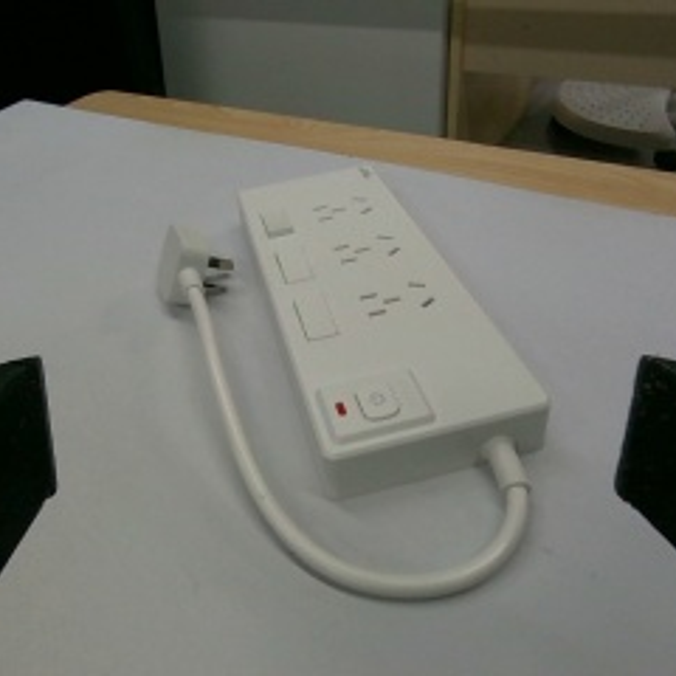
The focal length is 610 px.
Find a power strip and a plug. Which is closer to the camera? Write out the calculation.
Power strip: at (418, 387), depth ~ 23.1 cm
Plug: at (184, 246), depth ~ 30.9 cm
Comparison: 23.1 < 30.9
Closer to the camera: power strip
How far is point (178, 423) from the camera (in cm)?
26.7
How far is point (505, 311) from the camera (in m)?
0.300
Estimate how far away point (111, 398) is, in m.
0.284
